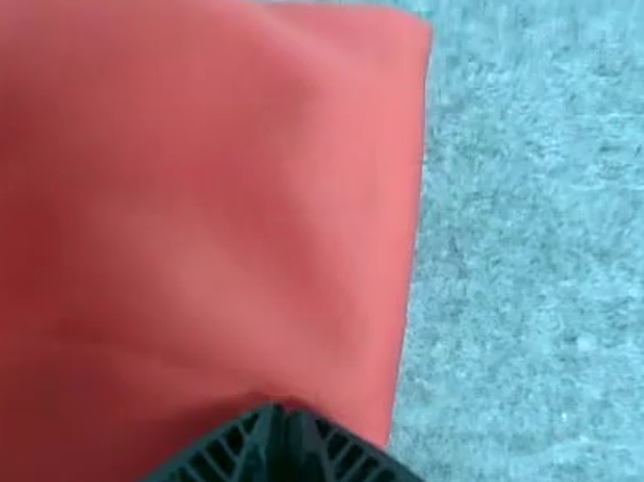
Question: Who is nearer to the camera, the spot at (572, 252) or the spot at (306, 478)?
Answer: Going with the spot at (306, 478).

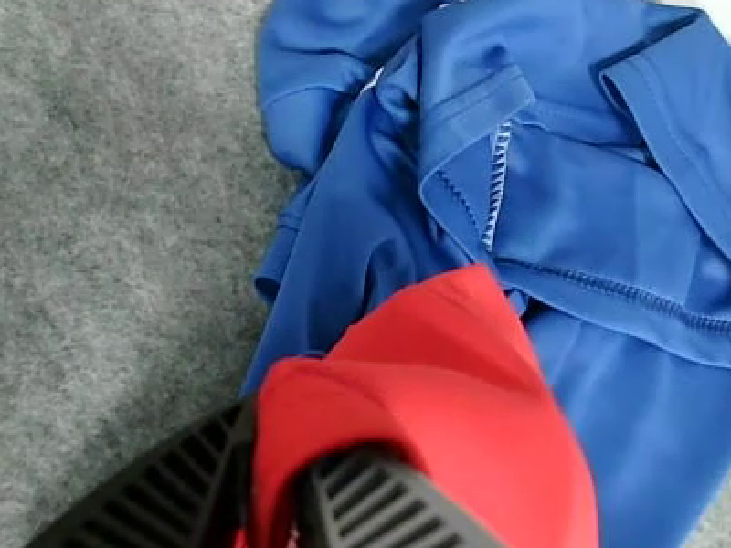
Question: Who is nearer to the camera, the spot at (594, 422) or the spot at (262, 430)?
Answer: Going with the spot at (262, 430).

